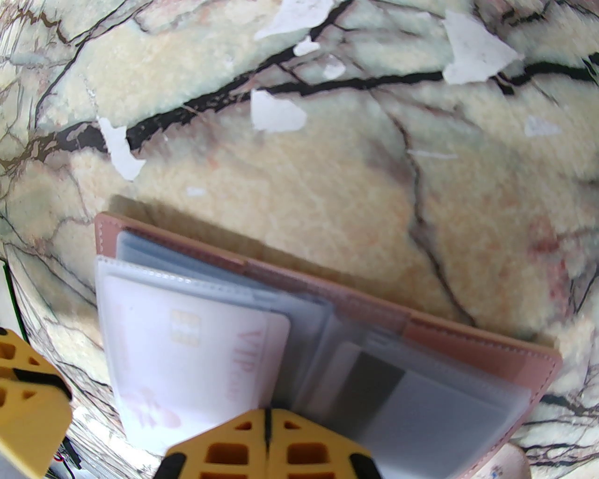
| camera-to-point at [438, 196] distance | 6.5 centimeters |
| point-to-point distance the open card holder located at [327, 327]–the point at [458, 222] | 4.1 centimeters |
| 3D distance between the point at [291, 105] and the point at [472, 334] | 7.4 centimeters |
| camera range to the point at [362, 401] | 7.4 centimeters |
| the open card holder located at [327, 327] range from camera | 7.5 centimeters |
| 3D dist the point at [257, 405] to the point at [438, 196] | 7.8 centimeters |
